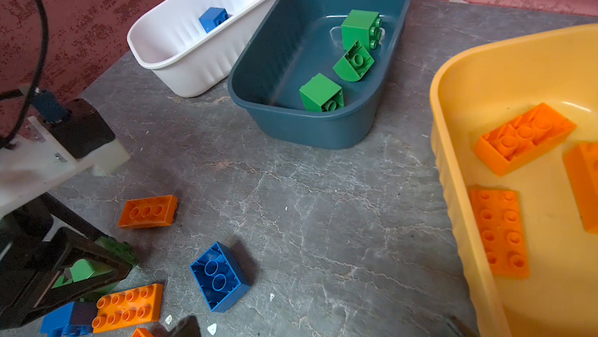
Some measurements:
Compared with the orange plastic brick at (524, 138), does the blue brick at (218, 276) have more room between it and the photo's top edge? -> yes
Would a robot be mistaken if it reported that the orange plastic brick at (524, 138) appears right of the blue brick at (218, 276) in the camera image? -> no
With x increasing rightward, is the step dx from the image centre to the orange plastic brick at (524, 138) positive? -> yes
After spinning the image half a turn, is the shallow yellow plastic tub at (575, 324) on the left-hand side? -> yes
In a coordinate system for this image where y increases upward, would the orange plastic brick at (524, 138) get a higher y value than the blue brick at (218, 276)? -> yes
